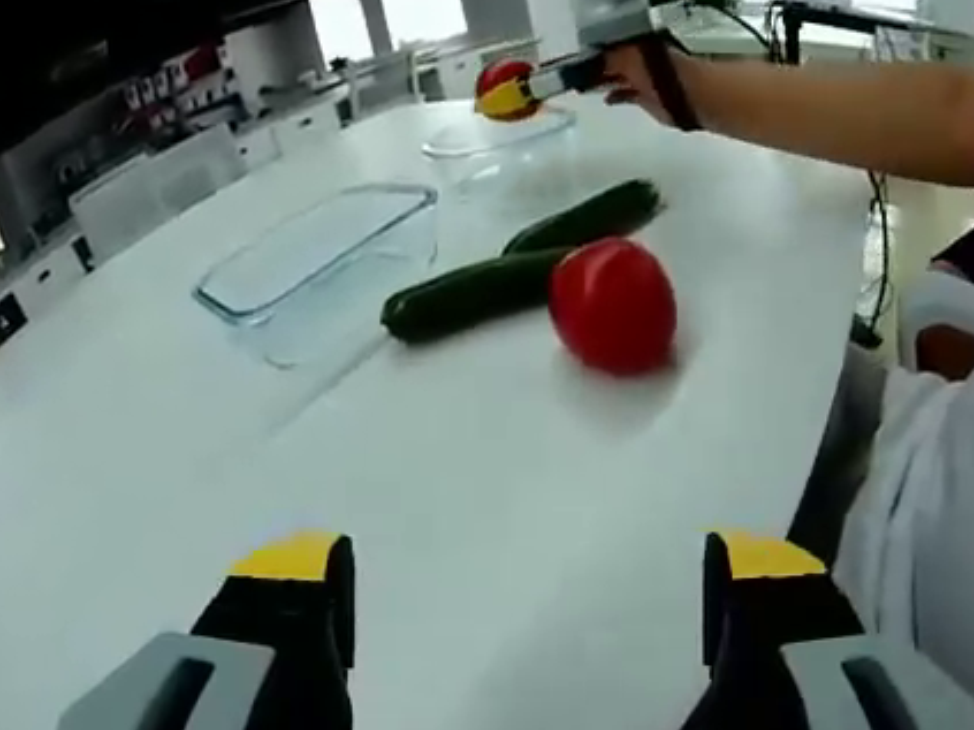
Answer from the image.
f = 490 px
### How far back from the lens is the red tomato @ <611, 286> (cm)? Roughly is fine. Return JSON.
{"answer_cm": 23}

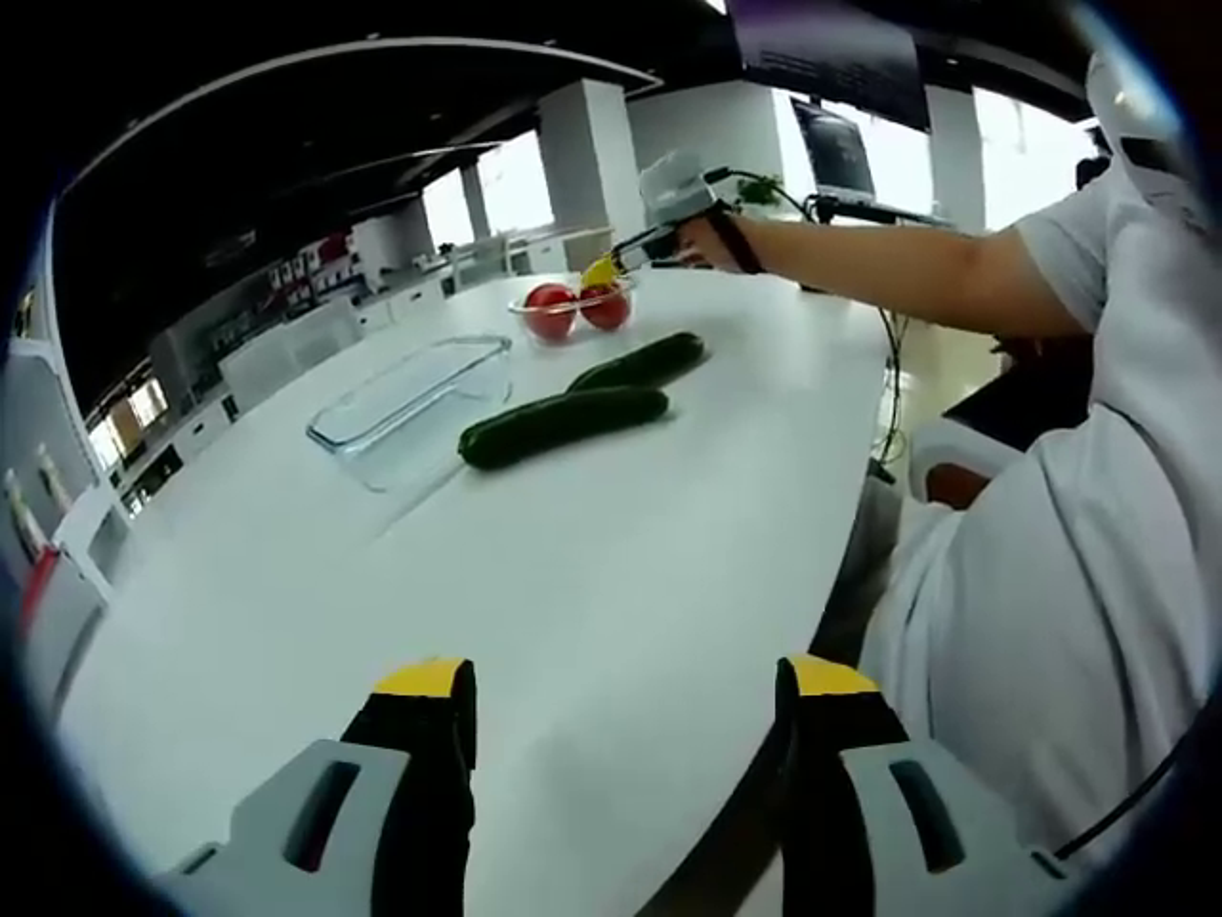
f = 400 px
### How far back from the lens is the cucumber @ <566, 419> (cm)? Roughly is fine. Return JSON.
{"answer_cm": 29}

